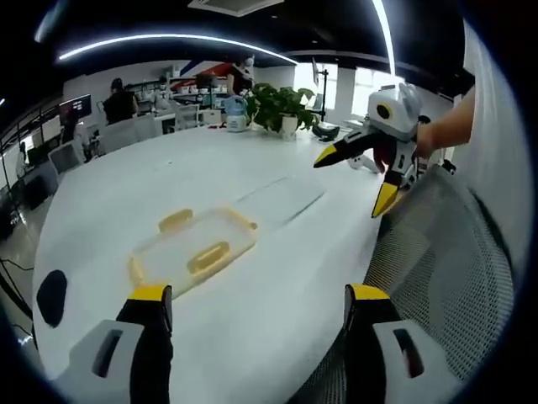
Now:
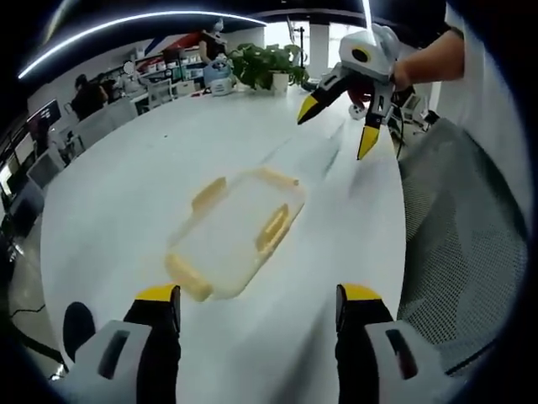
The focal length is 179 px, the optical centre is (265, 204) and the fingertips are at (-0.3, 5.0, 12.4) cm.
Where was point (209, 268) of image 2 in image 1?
[155, 276]
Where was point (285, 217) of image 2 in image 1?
[225, 252]
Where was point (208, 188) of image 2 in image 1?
[174, 216]
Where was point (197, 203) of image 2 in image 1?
[163, 225]
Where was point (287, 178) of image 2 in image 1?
[246, 221]
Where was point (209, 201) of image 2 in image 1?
[175, 227]
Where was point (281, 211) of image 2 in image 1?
[218, 246]
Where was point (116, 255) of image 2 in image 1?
[98, 248]
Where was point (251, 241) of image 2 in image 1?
[185, 264]
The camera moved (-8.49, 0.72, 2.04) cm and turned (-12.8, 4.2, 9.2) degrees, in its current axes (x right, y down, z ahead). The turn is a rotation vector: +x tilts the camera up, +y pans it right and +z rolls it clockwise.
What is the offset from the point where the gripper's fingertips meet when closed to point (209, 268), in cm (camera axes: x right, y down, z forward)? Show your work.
Match in image 1: (155, 276)
Lens distortion: too large to triangulate
Depth ≈ 17.5 cm
Right of the camera ≈ -6.0 cm
Down from the camera ≈ 6.9 cm
From the fingertips = (right, down, depth) − fingertips = (-6.0, 6.9, 17.5) − (-0.3, 5.0, 12.4) = (-5.7, 1.9, 5.1) cm
Between the fingers? no
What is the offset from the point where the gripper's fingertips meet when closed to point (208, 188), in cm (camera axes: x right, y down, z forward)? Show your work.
Match in image 1: (174, 216)
Lens distortion: too large to triangulate
Depth ≈ 21.4 cm
Right of the camera ≈ -7.0 cm
Down from the camera ≈ -1.9 cm
From the fingertips = (right, down, depth) − fingertips = (-7.0, -1.9, 21.4) − (-0.3, 5.0, 12.4) = (-6.7, -6.9, 9.0) cm
Between the fingers? no
